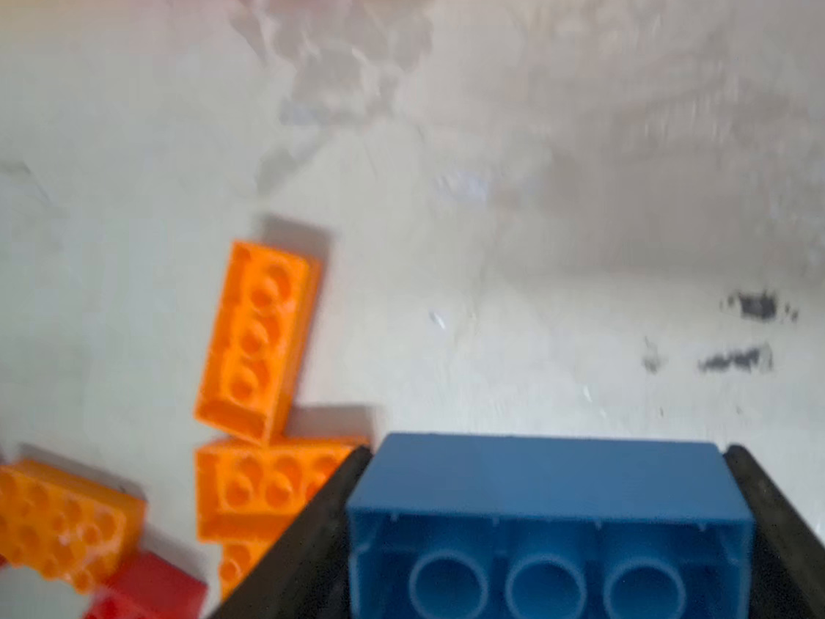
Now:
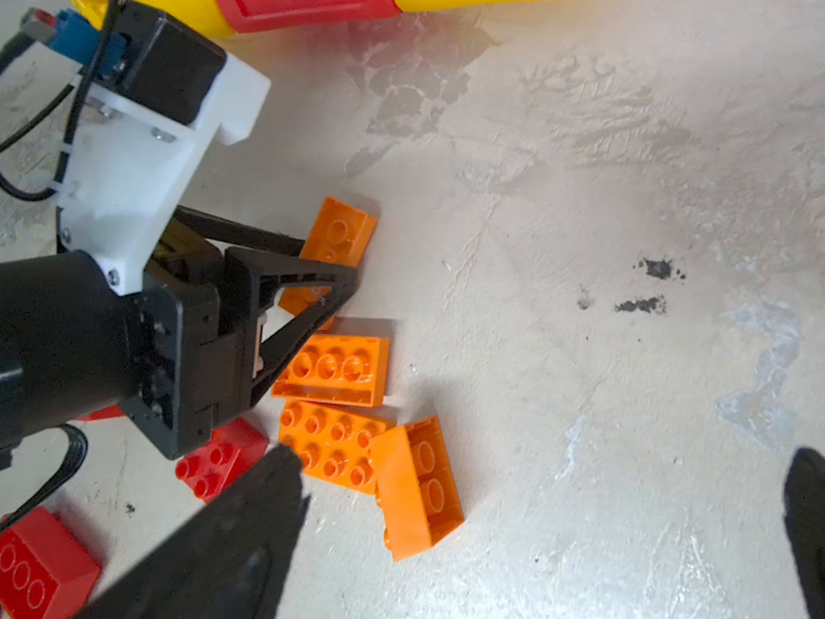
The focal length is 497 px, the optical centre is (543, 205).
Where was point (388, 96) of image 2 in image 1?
[305, 62]
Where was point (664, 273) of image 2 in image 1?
[767, 312]
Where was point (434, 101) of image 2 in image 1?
[381, 67]
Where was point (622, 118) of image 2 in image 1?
[683, 81]
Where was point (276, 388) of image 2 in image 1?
[204, 524]
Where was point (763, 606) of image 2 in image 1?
out of view
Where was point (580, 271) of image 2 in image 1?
[642, 317]
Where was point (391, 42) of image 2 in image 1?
out of view
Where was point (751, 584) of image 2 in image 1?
out of view
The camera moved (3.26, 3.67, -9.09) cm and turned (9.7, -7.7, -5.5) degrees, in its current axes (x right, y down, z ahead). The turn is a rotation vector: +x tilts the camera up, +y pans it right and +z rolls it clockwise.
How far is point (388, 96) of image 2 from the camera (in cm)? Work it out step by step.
Same point in image 1: (305, 62)
Lens distortion: small, but non-square pixels can throw off triangulation
Depth by eye: about 30.5 cm
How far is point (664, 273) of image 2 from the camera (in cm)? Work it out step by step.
Same point in image 1: (767, 312)
Lens distortion: small
Corrected for the turn = (767, 312) rotated by (-9.7, 7.7, 5.5) degrees = (852, 444)
Disparity in x = 852 - 664 = 188 px
Pixels from centre = 852 - 543 = 309 px
Depth = (focal length * move right - pixels from centre * move ahead) / disparity = (497 * 3.26 - 309 * (-9.09)) / 188 = (1620.22 - (-2808.81)) / 188 = 4429.03 / 188 = 23.6 cm
